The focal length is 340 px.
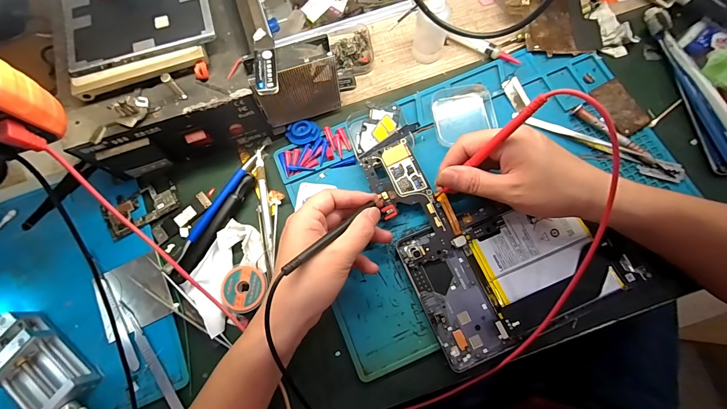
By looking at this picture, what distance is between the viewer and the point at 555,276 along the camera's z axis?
0.308m

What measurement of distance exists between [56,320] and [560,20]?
62.1cm

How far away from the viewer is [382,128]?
35.5 centimetres

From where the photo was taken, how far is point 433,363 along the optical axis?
31.0 centimetres

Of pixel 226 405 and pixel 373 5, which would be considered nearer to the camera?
pixel 226 405

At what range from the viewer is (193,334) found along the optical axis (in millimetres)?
325

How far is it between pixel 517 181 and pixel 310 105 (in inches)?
8.36

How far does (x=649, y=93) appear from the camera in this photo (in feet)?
1.228

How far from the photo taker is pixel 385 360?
311 millimetres

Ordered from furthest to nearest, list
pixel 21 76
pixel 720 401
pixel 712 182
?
pixel 720 401
pixel 712 182
pixel 21 76

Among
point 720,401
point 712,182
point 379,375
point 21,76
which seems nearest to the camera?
point 21,76

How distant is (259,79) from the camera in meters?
0.292

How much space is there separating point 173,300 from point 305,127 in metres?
0.219

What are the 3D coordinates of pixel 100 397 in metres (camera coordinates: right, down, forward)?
(-0.241, 0.177, 0.312)

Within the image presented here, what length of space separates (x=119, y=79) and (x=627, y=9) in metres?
0.563

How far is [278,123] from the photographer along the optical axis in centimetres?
36.8

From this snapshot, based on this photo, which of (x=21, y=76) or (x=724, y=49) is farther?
(x=724, y=49)

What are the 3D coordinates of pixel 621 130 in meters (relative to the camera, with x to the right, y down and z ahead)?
(0.272, -0.078, 0.359)

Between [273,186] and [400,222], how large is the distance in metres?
0.140

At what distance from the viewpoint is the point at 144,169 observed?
1.108ft

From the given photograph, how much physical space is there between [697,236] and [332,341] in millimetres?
305

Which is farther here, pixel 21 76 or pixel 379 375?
pixel 379 375

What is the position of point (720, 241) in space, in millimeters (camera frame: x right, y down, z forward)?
(267, 27, 254)
